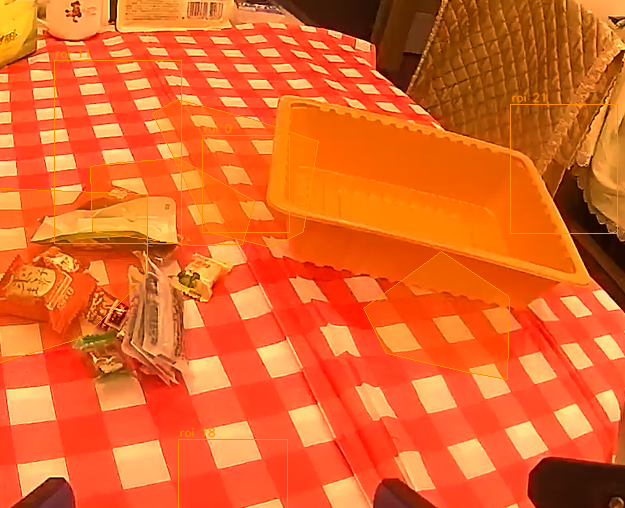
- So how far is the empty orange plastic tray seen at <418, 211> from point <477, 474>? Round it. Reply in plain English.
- Straight-line distance, the empty orange plastic tray seen at <418, 211> to point <477, 474>: 30 cm.
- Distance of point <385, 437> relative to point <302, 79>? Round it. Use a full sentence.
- Going straight from point <302, 79> to point <385, 437> covers 57 cm.
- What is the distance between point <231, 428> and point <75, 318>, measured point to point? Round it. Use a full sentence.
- Point <231, 428> and point <75, 318> sit about 14 cm from each other.
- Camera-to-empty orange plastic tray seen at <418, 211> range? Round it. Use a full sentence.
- Measured from the camera, the empty orange plastic tray seen at <418, 211> is 60 cm away.
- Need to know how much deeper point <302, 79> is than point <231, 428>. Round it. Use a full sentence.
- Subtracting the depth of point <231, 428> from that of point <302, 79> gives 46 cm.
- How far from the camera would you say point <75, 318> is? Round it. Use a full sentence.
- Along the camera's viewing axis, point <75, 318> is 39 cm out.
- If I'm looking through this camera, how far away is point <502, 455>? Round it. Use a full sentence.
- Point <502, 455> is at a depth of 39 cm.
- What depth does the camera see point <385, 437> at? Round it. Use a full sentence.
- The distance between the lens and point <385, 437> is 36 cm.
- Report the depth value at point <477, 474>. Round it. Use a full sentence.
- Looking through the camera, point <477, 474> is about 37 cm away.
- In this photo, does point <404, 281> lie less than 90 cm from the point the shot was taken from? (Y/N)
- Y
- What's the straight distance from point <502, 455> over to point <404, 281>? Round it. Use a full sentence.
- Point <502, 455> and point <404, 281> sit about 17 cm from each other.
